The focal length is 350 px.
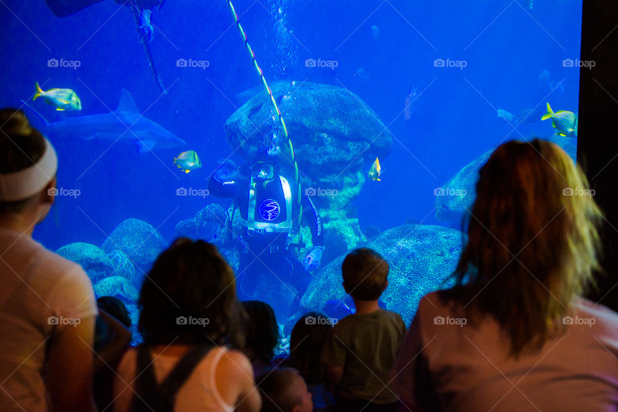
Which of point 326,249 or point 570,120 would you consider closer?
point 570,120

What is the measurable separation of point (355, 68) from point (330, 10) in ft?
40.8

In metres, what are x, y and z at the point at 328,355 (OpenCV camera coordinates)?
(0.11, 0.87, 2.03)

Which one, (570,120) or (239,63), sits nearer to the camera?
(570,120)

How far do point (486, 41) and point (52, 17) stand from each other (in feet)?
244

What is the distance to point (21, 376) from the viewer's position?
45.8 inches

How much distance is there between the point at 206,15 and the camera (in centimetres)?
5650

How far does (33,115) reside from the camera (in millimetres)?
27688

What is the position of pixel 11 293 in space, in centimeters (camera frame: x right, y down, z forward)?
(-97, 29, 112)

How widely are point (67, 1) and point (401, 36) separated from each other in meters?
72.8

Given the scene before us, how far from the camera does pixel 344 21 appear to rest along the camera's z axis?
2404 inches

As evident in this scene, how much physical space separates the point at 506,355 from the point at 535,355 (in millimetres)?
70

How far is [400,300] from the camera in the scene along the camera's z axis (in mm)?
7297

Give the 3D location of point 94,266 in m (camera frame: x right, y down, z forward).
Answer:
(-6.39, 1.82, 10.35)

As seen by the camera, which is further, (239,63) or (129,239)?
(239,63)

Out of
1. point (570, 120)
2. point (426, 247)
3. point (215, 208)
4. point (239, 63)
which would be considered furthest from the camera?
point (239, 63)

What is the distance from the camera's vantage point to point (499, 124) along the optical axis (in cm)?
7962

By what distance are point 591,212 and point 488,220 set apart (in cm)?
34

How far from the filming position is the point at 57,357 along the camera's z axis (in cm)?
112

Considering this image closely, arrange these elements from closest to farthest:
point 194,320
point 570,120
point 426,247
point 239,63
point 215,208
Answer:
point 194,320 < point 570,120 < point 426,247 < point 215,208 < point 239,63

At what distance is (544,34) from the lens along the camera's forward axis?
216 ft

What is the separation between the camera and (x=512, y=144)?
1088mm

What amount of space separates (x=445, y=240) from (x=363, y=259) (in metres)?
6.62
